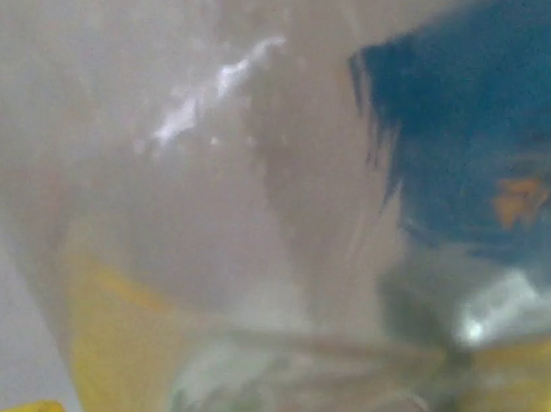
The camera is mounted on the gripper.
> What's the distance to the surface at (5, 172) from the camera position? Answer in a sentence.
Along the camera's viewing axis, the surface at (5, 172) is 31 cm out.
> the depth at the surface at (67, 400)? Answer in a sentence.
Relative to the camera, the surface at (67, 400) sits at a depth of 31 cm.
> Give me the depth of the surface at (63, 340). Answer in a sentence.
The distance from the camera to the surface at (63, 340) is 32 cm.
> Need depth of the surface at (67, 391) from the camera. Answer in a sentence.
The surface at (67, 391) lies at roughly 31 cm from the camera.
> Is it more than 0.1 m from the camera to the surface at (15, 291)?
Yes
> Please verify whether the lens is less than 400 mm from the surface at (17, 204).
Yes
